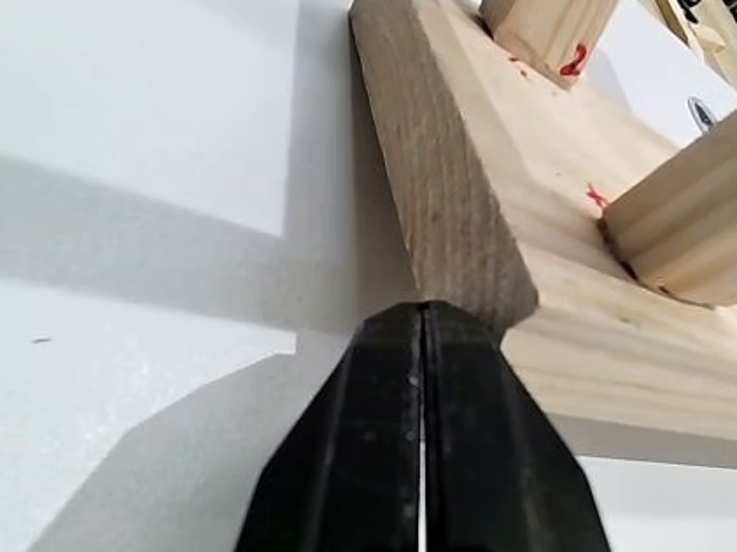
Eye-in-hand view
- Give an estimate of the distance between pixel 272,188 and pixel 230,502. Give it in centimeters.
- Taking depth into account, pixel 272,188 and pixel 230,502 are 7.0 centimetres apart.
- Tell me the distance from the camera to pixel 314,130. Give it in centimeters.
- Pixel 314,130 lies at roughly 14.8 centimetres from the camera.
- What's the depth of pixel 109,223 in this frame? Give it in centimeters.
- The camera is separated from pixel 109,223 by 10.5 centimetres.
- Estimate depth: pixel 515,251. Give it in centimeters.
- Pixel 515,251 has a depth from the camera of 9.0 centimetres.
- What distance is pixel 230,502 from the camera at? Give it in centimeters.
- From the lens, pixel 230,502 is about 9.2 centimetres away.
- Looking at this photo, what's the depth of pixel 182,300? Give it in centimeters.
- The z-distance from the camera to pixel 182,300 is 10.4 centimetres.
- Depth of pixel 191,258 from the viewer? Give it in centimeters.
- The photo places pixel 191,258 at a depth of 11.0 centimetres.
